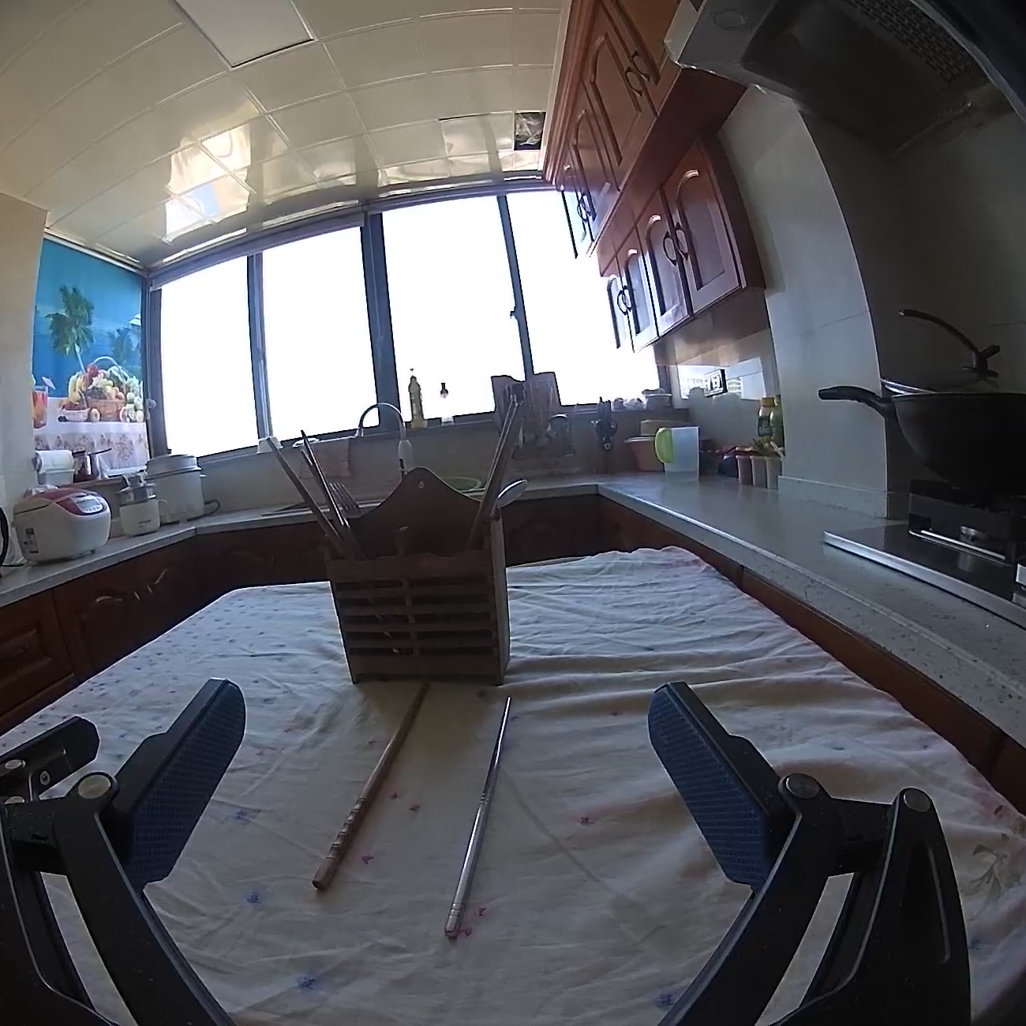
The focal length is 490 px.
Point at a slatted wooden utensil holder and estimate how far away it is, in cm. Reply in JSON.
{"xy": [426, 614], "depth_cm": 40.9}
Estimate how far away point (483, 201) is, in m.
2.008
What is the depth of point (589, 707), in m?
0.343
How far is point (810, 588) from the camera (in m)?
0.382
